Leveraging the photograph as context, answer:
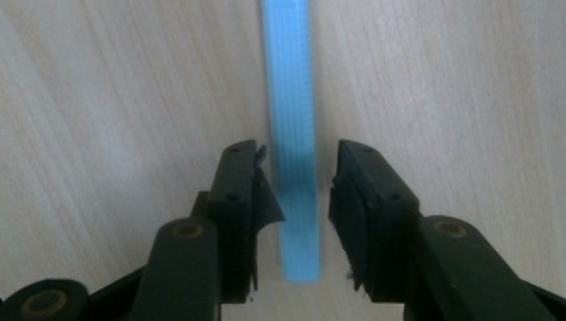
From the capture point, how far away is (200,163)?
0.124m

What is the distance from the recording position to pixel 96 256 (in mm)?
135

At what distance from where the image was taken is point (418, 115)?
0.396 ft

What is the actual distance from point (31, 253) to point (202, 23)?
0.106m

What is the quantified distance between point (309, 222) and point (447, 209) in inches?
1.95

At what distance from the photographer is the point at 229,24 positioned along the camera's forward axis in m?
0.109

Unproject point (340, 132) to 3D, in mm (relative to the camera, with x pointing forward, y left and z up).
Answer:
(122, -18, 9)

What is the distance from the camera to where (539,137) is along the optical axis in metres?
0.125

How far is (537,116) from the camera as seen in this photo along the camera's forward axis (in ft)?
0.402

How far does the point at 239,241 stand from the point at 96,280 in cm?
9.9

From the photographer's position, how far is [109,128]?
11.8 centimetres

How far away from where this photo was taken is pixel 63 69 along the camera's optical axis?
111mm

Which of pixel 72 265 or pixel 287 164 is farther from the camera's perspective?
pixel 72 265

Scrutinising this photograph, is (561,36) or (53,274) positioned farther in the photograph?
(53,274)

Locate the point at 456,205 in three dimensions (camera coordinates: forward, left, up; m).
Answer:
(0.133, -0.060, -0.016)

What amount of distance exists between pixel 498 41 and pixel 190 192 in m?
0.109

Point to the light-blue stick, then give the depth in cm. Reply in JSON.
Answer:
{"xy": [290, 111], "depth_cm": 11.5}

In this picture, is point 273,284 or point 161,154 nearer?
point 161,154
